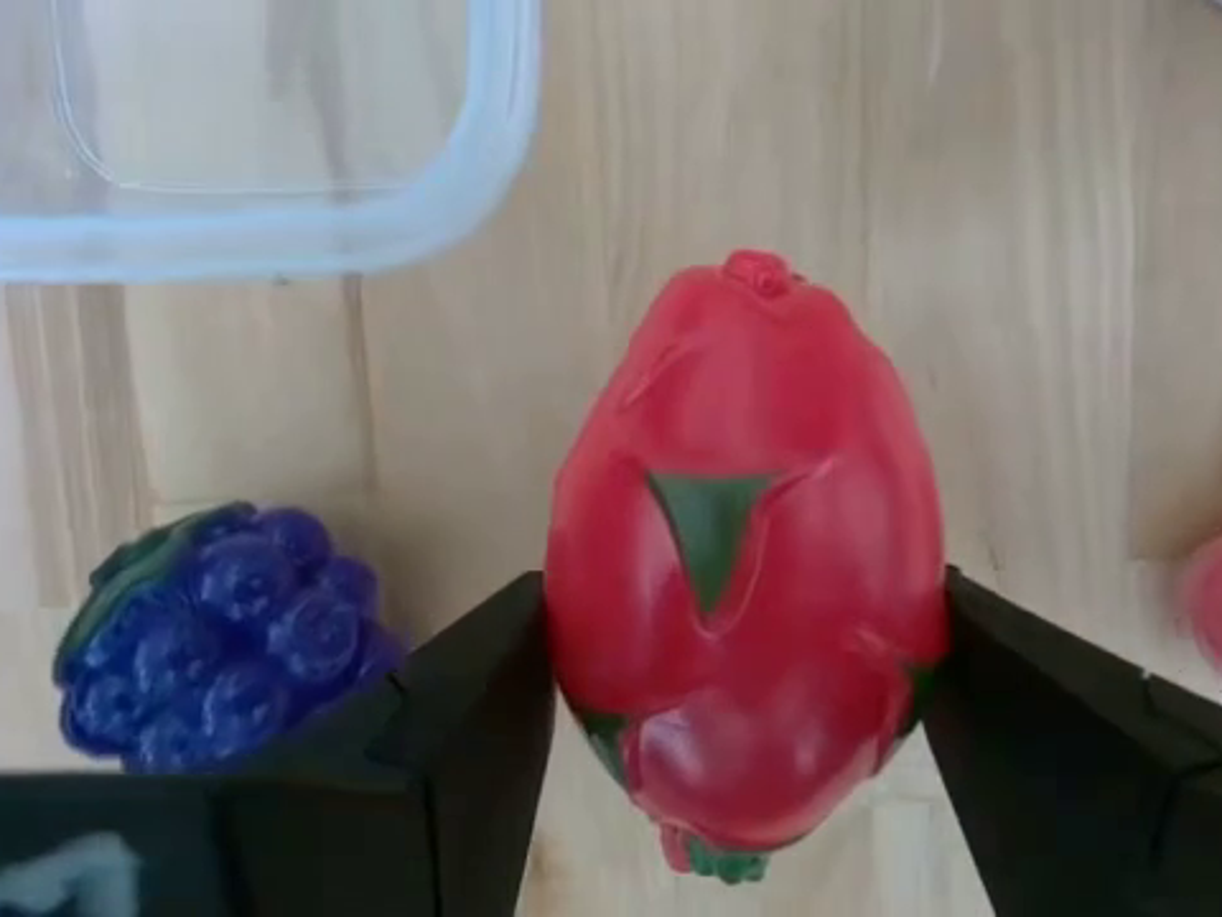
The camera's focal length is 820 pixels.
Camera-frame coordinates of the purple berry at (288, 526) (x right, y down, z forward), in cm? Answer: -6.1, 1.1, 13.6
